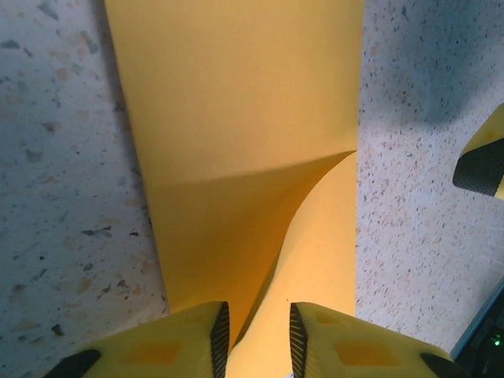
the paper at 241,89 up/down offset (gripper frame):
up: 0.058 m
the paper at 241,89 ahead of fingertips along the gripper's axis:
0.034 m
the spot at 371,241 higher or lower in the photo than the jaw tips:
higher
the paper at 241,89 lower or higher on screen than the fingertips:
higher
